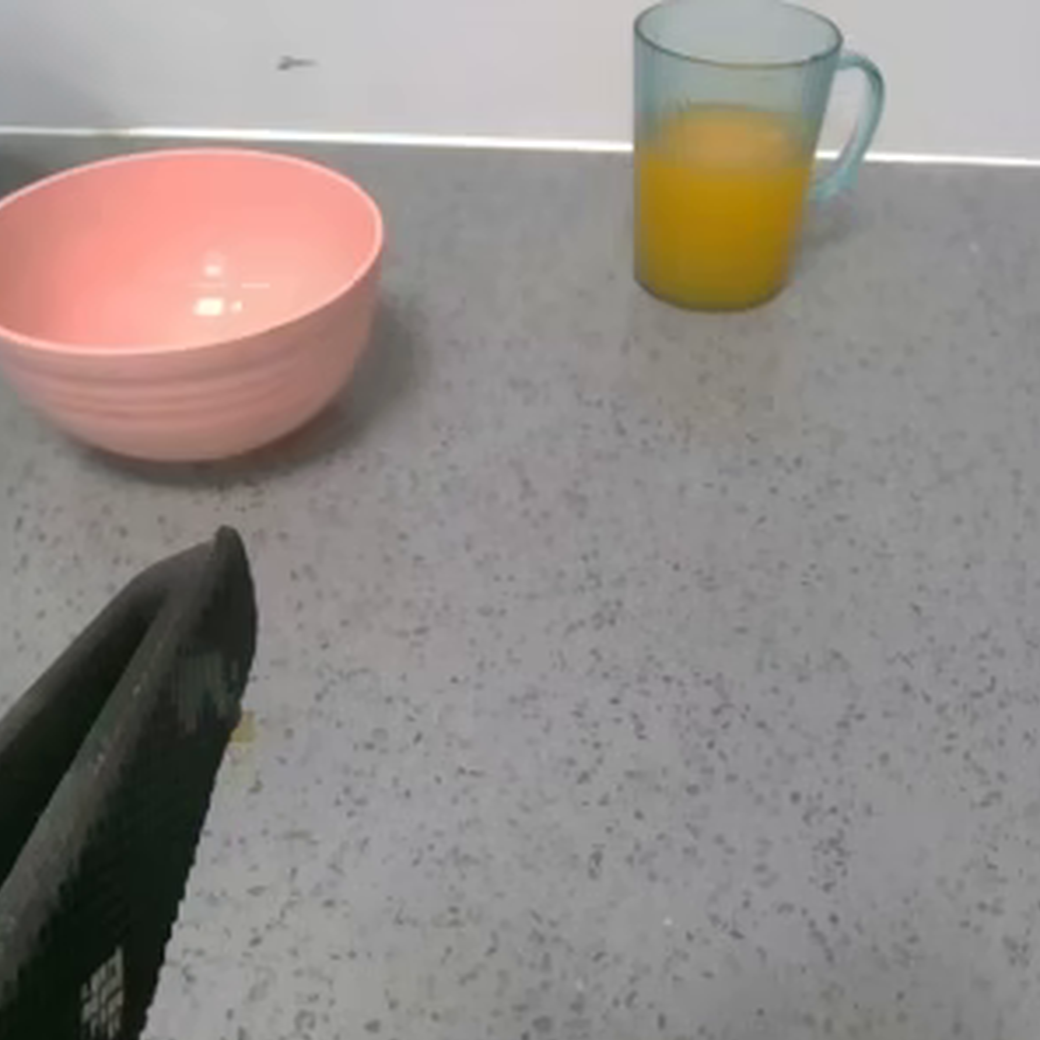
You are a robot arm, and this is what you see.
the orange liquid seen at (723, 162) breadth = 7.0 centimeters
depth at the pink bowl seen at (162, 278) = 45.8 centimeters
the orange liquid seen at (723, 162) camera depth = 45.9 centimeters
